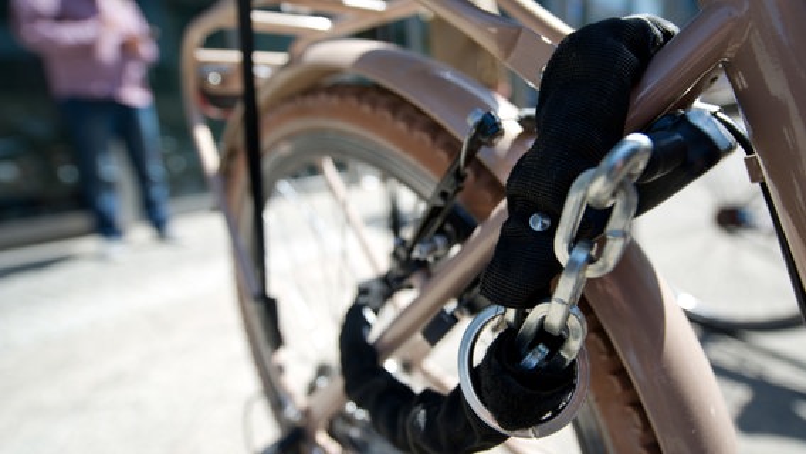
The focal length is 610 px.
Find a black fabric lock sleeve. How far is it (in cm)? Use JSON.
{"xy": [569, 146], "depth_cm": 32.9}
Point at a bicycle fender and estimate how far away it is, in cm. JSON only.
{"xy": [406, 84], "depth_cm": 50.8}
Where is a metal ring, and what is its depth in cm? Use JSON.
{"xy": [480, 406], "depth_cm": 35.6}
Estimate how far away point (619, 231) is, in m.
0.286
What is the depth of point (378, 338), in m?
0.549
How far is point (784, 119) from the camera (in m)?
0.328
